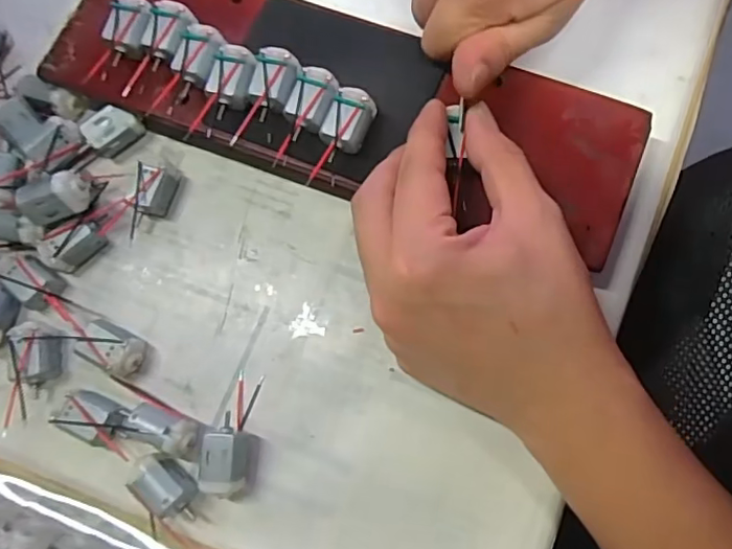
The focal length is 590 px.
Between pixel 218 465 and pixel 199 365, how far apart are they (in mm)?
53

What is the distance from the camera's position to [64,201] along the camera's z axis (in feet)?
0.979

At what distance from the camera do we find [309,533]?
265mm

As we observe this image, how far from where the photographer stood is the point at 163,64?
30.9 cm

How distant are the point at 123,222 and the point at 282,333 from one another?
10.3 cm

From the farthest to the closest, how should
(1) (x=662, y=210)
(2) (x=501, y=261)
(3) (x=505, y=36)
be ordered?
(1) (x=662, y=210)
(3) (x=505, y=36)
(2) (x=501, y=261)

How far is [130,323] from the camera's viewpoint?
0.308 metres

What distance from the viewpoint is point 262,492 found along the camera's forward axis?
10.85 inches

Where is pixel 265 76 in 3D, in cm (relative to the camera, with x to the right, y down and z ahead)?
(-4.5, -9.0, 28.2)

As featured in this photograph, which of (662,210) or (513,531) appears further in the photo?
(662,210)

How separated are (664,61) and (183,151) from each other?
0.844ft

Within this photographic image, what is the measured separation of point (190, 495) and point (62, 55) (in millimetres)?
225

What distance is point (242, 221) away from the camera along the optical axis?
1.025 feet

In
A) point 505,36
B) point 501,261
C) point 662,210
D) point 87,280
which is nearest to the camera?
point 501,261

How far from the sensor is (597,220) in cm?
25.3

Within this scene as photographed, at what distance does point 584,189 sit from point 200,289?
0.190 m

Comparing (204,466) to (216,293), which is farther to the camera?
(216,293)

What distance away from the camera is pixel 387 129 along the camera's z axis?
0.283 metres

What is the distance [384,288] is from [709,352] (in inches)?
8.63

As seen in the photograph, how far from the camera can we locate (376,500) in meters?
0.263

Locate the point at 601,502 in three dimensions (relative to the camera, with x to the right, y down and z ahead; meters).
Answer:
(0.092, 0.089, 0.219)

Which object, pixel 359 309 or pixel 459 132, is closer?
pixel 459 132

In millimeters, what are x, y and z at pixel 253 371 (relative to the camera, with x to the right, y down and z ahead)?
(-52, 46, 292)
